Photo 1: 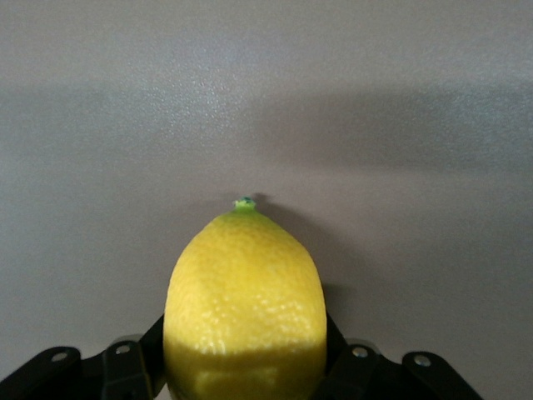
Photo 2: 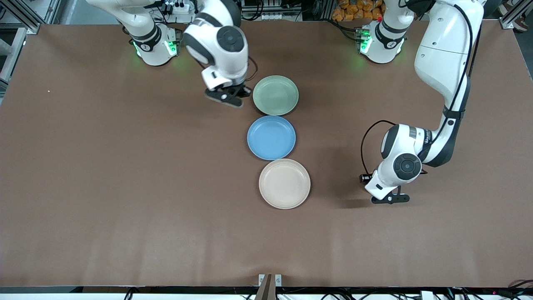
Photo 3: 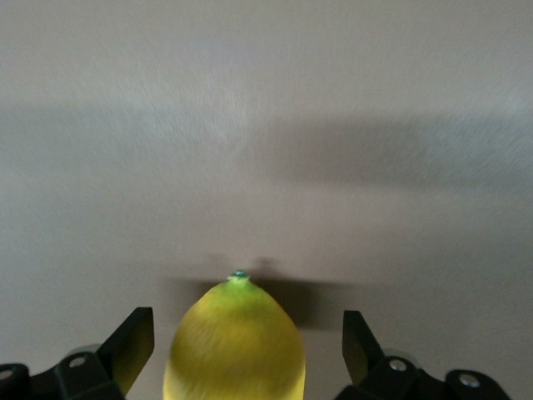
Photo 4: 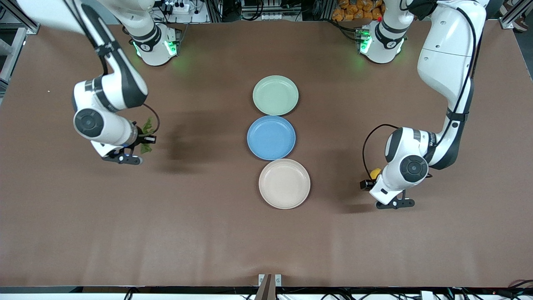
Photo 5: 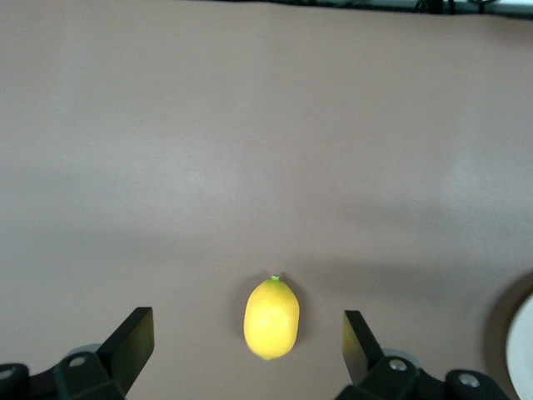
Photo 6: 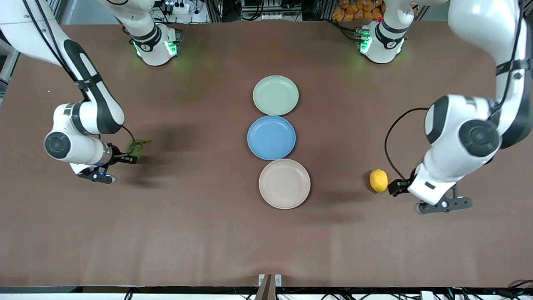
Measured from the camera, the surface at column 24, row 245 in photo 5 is 42.9 centimeters away.
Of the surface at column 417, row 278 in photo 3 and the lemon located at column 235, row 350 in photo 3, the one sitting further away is the surface at column 417, row 278 in photo 3.
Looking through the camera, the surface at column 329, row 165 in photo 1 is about 14.0 centimeters away.
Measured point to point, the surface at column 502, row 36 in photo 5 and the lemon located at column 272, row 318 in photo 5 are 41.4 centimeters apart.
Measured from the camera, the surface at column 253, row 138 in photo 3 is 15.5 centimeters away.
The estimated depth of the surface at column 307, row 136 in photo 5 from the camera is 39.2 centimeters.
